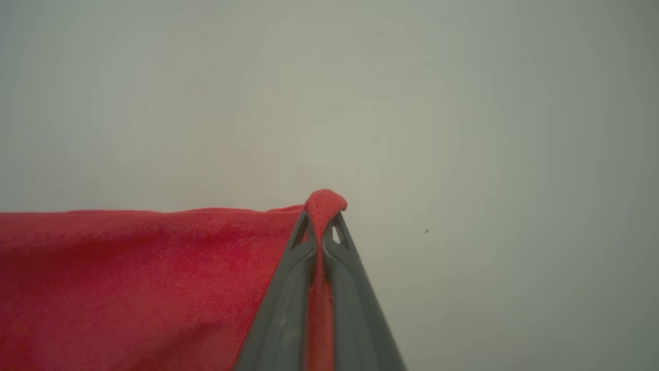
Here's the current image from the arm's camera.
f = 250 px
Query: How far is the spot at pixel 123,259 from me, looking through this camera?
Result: approximately 5.8 inches
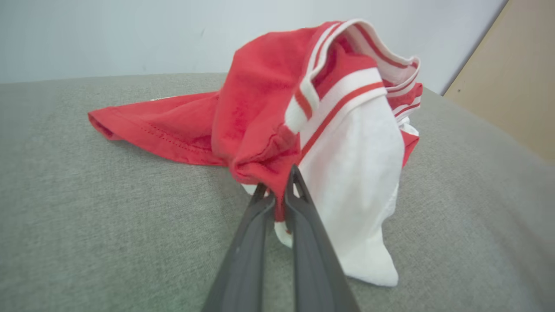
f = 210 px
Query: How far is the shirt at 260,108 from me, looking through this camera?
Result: approximately 4.6 inches
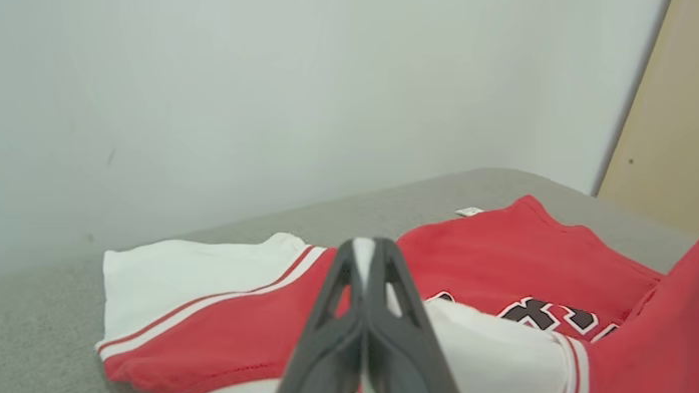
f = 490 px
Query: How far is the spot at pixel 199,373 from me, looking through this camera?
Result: approximately 8.8 inches
